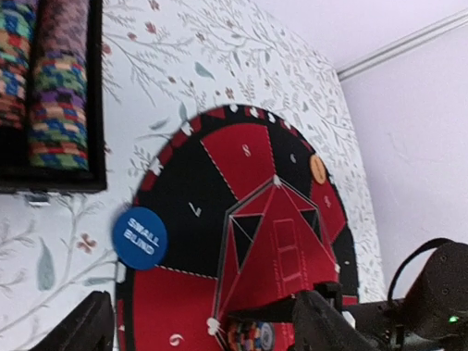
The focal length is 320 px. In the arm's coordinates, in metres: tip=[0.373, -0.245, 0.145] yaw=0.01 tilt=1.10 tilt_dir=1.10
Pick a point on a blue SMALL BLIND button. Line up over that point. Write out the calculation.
Blue SMALL BLIND button: pixel (139, 237)
Where the gripper would land: (67, 293)
Offset right in the picture: about 0.051 m
Offset up in the picture: about 0.048 m
Picture right, in the arm's axes = (cos(yaw), sin(yaw)) = (cos(0.01), sin(0.01)) = (1.000, 0.010)
Picture up, in the arm's axes = (-sin(yaw), cos(yaw)) = (-0.010, 1.000)
Move = offset right * picture right + offset up * picture up = 0.051 * (1.000, 0.010) + 0.048 * (-0.010, 1.000) = (0.051, 0.049) m
Goal = tip + move = (0.373, -0.245) + (0.051, 0.049) = (0.424, -0.196) m
Length of the move = sqrt(0.051^2 + 0.049^2) = 0.071 m
Lined up before moving (within 0.02 m)? 0.071 >= 0.02, so no
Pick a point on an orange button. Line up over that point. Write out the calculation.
Orange button: pixel (318, 169)
Where the gripper would land: (67, 293)
Offset right in the picture: about 0.374 m
Offset up in the picture: about 0.199 m
Picture right, in the arm's axes = (cos(yaw), sin(yaw)) = (cos(0.01), sin(0.01)) = (1.000, 0.010)
Picture up, in the arm's axes = (-sin(yaw), cos(yaw)) = (-0.010, 1.000)
Move = offset right * picture right + offset up * picture up = 0.374 * (1.000, 0.010) + 0.199 * (-0.010, 1.000) = (0.372, 0.203) m
Goal = tip + move = (0.373, -0.245) + (0.372, 0.203) = (0.745, -0.042) m
Length of the move = sqrt(0.372^2 + 0.203^2) = 0.424 m
Lined up before moving (within 0.02 m)? 0.424 >= 0.02, so no
